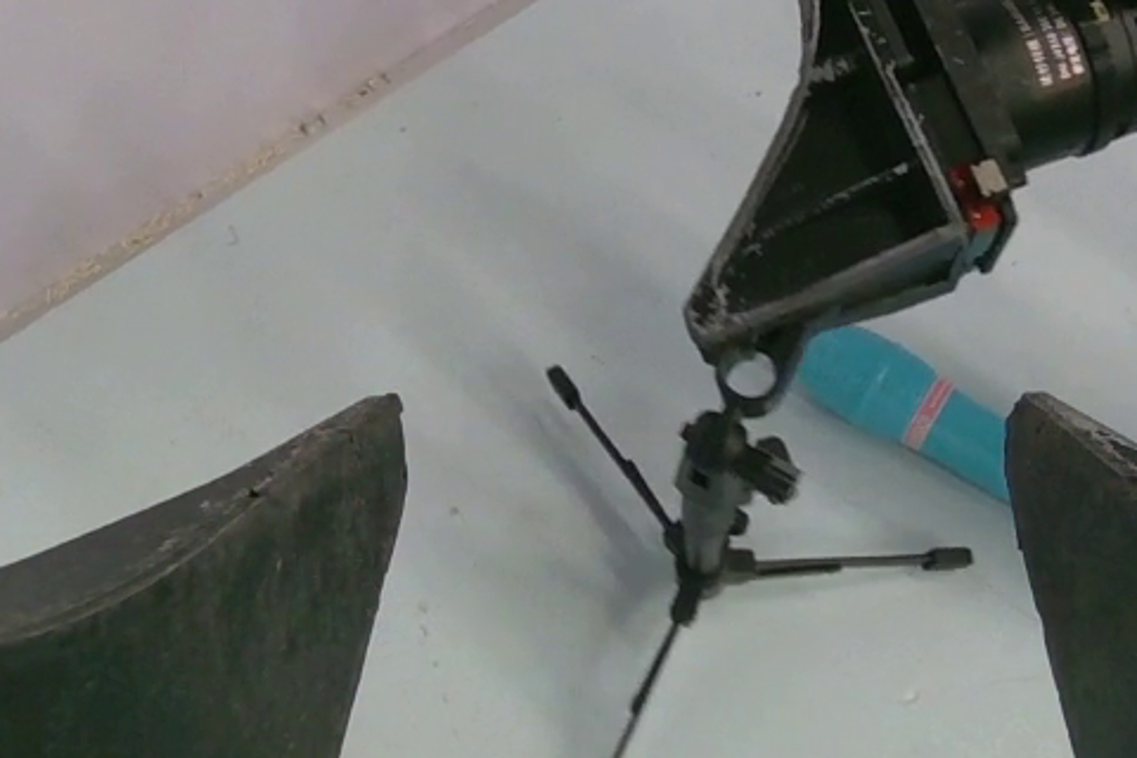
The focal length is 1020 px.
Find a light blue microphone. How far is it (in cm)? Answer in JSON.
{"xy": [865, 377], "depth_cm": 48.2}
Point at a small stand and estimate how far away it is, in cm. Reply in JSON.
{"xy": [733, 467], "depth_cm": 30.7}
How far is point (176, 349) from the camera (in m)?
0.533
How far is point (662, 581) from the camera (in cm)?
46.6
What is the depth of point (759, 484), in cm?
32.1
